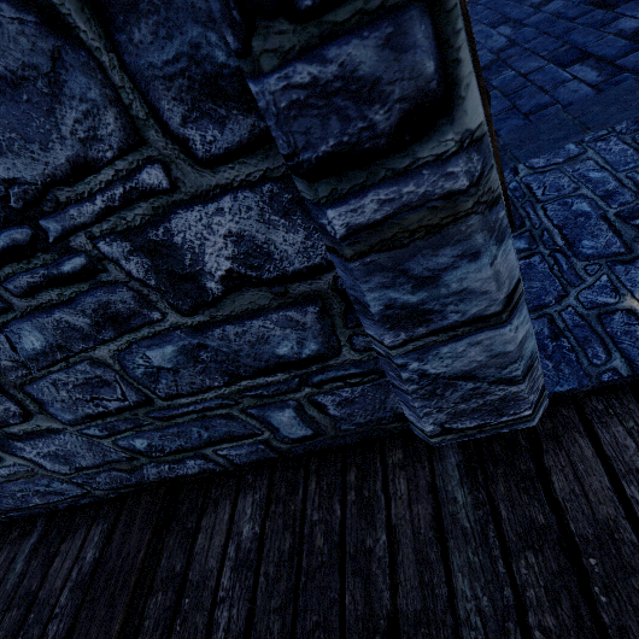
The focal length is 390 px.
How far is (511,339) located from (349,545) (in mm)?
1231

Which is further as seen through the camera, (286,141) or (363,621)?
(363,621)

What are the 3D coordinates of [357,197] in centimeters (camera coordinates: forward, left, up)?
(83, -9, 27)

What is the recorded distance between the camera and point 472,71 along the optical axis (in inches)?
27.9

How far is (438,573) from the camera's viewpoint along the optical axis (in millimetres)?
1526

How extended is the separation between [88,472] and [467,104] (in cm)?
282

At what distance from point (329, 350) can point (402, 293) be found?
0.61 metres

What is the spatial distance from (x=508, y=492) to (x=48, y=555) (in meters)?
2.93

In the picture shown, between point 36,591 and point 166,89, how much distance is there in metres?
3.10

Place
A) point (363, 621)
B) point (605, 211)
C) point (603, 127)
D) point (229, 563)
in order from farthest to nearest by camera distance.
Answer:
point (603, 127) → point (605, 211) → point (229, 563) → point (363, 621)

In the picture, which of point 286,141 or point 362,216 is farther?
point 362,216

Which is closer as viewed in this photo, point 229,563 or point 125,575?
point 229,563

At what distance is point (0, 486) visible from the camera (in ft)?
8.97

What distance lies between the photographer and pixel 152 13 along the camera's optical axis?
2.70ft

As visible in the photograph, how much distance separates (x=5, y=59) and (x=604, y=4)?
6110 mm

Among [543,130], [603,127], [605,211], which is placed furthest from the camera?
[543,130]

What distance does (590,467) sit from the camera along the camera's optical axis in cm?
149

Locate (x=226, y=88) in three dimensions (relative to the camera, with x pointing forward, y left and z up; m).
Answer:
(0.92, 0.22, 0.55)

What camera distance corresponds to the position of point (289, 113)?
0.72 meters

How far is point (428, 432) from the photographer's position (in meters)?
1.51

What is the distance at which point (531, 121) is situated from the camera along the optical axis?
11.0ft

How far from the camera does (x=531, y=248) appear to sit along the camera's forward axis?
2.30m

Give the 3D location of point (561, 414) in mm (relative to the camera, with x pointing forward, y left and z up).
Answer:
(1661, -1071, -415)
